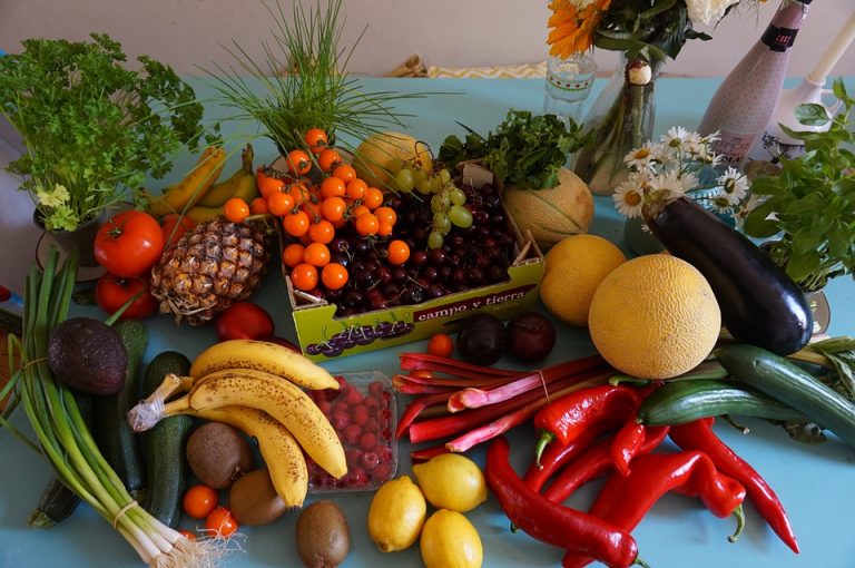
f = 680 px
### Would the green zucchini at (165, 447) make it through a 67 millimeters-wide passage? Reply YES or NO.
YES

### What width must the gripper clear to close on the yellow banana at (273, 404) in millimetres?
42 millimeters

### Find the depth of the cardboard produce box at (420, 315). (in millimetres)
902 millimeters

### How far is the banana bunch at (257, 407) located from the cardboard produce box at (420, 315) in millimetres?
238 millimeters

